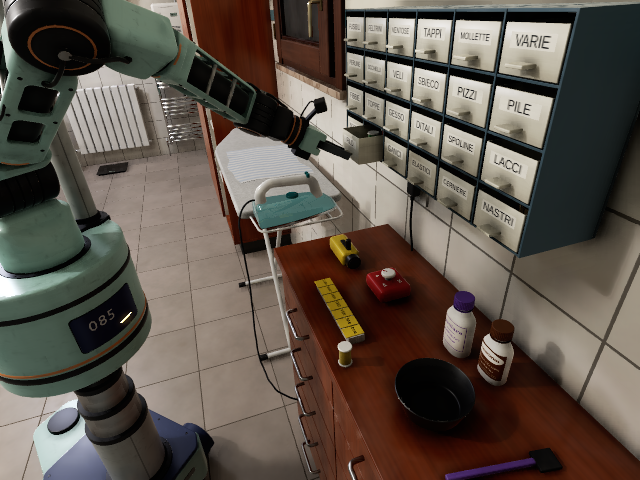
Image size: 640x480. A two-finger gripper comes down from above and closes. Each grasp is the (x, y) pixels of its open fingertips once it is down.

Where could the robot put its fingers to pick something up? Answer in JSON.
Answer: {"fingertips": [[333, 357], [356, 357]]}

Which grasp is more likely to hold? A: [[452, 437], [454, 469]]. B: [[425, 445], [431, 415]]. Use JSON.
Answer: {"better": "B", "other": "finger_hits_object"}

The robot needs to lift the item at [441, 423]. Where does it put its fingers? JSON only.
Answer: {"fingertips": [[426, 413], [426, 445]]}

